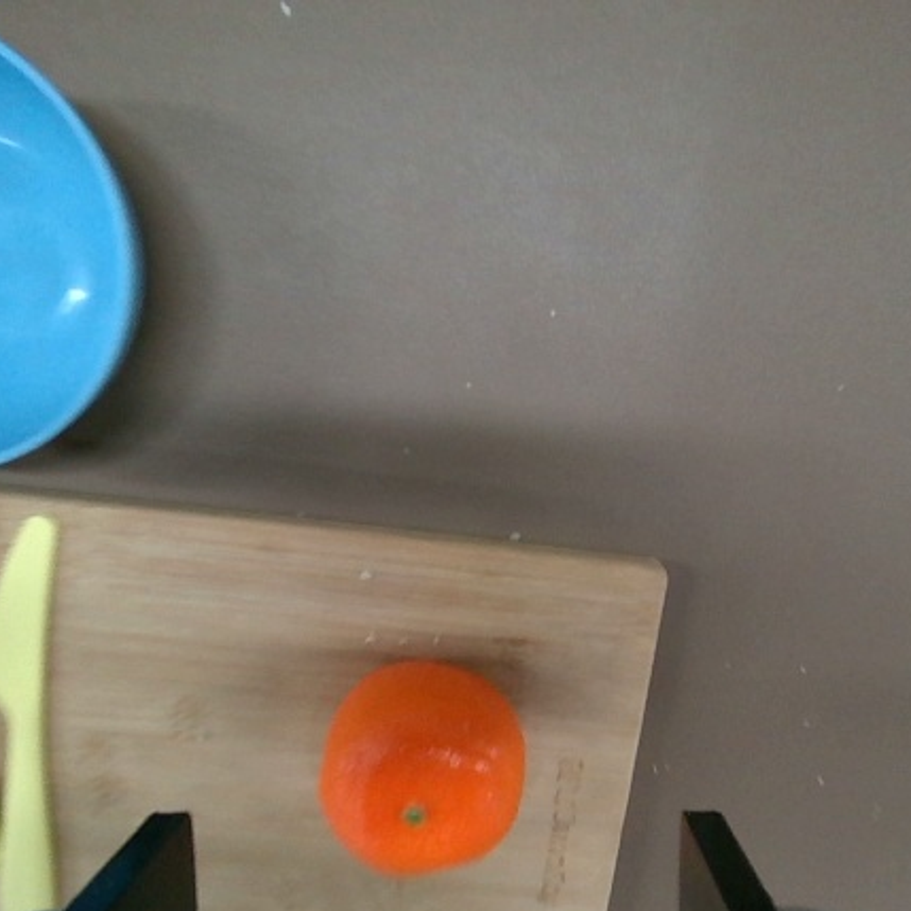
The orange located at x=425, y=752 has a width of 69 millimeters.
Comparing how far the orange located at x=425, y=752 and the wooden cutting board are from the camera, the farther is the wooden cutting board.
